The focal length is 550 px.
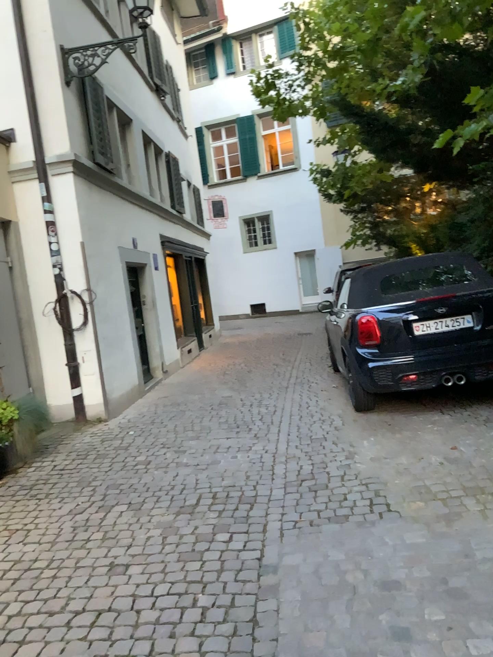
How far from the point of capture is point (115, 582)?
105 inches

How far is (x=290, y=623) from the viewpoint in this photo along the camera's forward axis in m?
2.20

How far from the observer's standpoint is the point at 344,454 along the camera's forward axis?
413 centimetres

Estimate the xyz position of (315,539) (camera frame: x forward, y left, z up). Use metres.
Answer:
(2.87, -0.37, -1.14)

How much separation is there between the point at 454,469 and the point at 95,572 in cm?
225

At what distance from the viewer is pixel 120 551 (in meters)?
2.97

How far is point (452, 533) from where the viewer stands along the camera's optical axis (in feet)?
8.95

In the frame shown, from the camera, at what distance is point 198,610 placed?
238 cm

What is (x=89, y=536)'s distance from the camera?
10.5 feet

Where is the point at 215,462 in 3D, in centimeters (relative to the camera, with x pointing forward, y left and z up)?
(433, 23, -111)

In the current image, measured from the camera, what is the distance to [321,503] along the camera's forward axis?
3320 mm

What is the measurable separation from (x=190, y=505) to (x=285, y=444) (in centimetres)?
130

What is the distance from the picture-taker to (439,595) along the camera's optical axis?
2238mm

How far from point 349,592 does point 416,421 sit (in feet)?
8.34

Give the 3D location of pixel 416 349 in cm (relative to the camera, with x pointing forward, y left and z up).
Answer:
(495, -154, -25)
